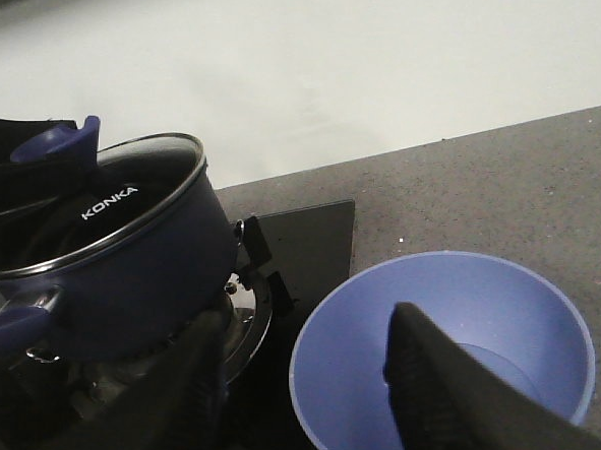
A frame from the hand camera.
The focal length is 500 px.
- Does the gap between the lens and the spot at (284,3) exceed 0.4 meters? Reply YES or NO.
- YES
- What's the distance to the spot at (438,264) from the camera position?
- 31.6 centimeters
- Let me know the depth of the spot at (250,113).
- 59.8 centimeters
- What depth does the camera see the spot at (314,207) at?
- 54.5 centimeters
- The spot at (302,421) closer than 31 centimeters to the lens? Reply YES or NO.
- YES
